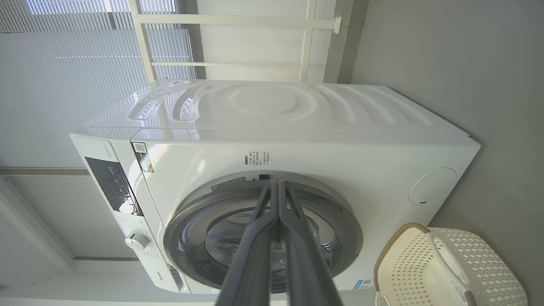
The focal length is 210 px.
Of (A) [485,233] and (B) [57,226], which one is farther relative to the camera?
(B) [57,226]

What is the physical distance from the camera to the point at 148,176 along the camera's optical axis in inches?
15.07

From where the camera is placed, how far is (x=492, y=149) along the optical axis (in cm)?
36.8

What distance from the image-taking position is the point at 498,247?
352 millimetres

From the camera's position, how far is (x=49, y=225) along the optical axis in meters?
1.477

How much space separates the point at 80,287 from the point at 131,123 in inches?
75.74

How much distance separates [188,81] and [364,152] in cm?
52.0

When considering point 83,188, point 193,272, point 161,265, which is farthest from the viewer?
point 83,188

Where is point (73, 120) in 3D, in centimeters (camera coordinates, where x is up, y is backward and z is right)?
(18.3, -110.0, -110.6)

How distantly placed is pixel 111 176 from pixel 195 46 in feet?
2.552

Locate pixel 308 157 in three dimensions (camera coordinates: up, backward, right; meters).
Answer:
(-0.008, -0.365, 0.064)

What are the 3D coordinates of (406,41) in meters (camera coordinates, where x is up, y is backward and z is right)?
(0.326, -0.591, 0.393)

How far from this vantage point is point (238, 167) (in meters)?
0.374

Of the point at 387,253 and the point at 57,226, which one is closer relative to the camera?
the point at 387,253

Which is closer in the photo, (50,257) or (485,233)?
(485,233)

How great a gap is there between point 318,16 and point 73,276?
247.0 centimetres

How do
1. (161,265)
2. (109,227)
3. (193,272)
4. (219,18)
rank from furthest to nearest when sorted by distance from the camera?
(109,227), (219,18), (161,265), (193,272)

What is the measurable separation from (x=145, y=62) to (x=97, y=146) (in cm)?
72.6

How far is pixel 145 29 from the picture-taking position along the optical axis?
35.47 inches

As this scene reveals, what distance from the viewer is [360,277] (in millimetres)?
617

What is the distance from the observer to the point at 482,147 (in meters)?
0.386

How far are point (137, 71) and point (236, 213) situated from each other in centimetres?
97.9

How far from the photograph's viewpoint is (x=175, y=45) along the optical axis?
942 millimetres
